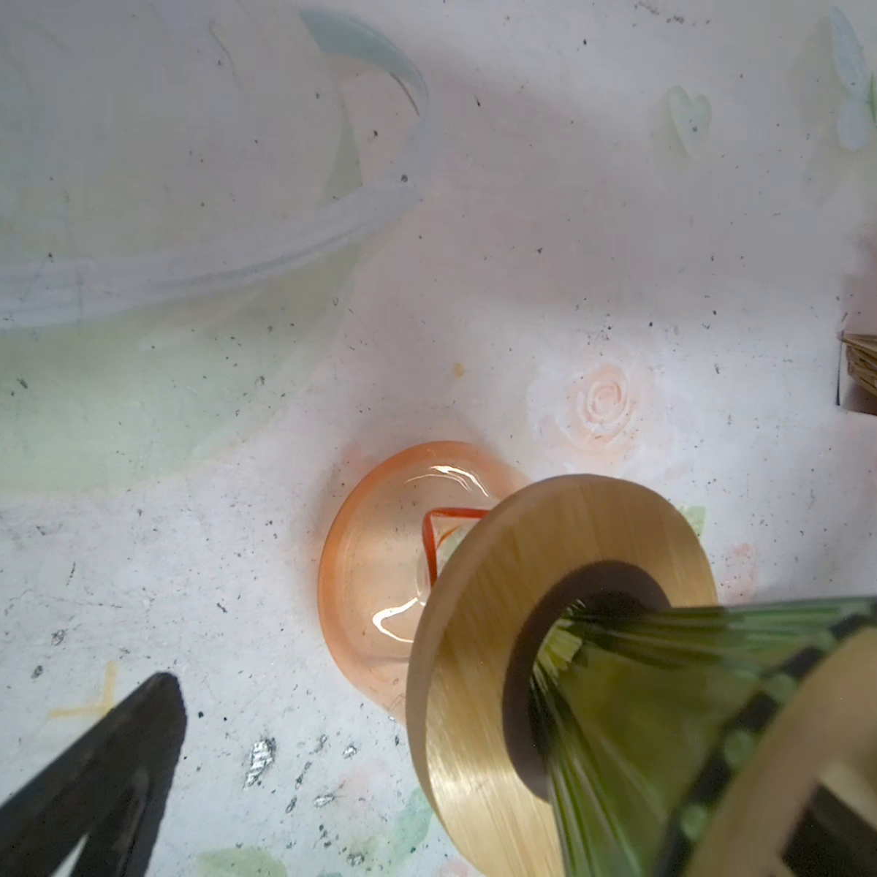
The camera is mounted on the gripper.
(1) How far is the green-patterned dripper from the end effector fingertips? No need to be exact.
Solution: 5 centimeters.
